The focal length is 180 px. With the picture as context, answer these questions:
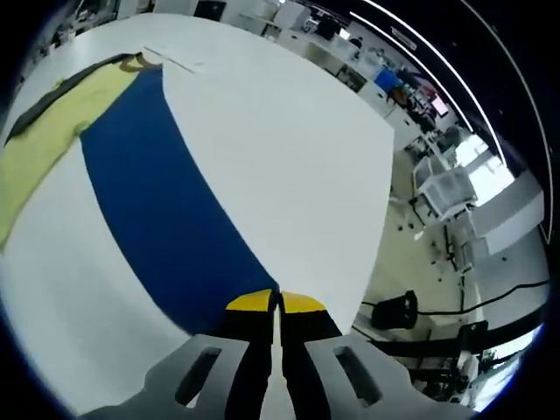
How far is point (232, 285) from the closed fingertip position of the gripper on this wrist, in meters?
0.050

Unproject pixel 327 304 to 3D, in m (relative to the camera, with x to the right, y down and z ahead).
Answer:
(0.054, 0.102, 0.175)

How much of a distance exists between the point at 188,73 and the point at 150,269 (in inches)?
13.79

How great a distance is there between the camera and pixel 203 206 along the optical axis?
166mm

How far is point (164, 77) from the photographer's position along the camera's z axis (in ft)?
0.753

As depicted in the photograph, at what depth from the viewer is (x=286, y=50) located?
1.970 feet

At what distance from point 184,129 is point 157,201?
106 mm

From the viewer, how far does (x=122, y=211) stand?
0.131 meters

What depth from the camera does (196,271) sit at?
138 mm

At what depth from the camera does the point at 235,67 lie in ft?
1.086

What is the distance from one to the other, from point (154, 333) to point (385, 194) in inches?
16.13

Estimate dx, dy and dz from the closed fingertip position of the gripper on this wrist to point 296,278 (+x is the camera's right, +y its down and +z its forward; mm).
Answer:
(8, 13, 48)

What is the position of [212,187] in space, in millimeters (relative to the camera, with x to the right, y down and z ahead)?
(-66, -23, 181)

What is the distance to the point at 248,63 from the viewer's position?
367 millimetres

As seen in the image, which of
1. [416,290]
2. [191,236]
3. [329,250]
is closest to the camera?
[191,236]

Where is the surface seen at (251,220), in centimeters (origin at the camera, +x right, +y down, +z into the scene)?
(-2.5, 1.1, 18.4)

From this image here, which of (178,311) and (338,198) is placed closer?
(178,311)

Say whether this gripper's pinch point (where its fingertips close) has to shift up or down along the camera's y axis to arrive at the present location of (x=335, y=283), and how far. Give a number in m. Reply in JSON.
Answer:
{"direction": "down", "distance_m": 0.028}

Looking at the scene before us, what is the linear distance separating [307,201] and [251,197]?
0.236 feet

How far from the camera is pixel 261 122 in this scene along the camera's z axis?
26.3cm

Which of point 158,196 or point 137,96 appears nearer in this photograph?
point 158,196

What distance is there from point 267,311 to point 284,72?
558mm

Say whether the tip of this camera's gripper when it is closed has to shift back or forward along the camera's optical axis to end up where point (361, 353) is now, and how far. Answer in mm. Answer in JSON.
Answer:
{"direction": "back", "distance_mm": 82}

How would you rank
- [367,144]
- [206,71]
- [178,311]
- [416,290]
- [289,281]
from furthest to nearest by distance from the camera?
[416,290]
[367,144]
[206,71]
[289,281]
[178,311]

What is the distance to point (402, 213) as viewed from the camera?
1799mm

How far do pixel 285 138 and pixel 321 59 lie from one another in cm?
279.5

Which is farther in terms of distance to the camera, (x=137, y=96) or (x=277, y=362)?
(x=137, y=96)
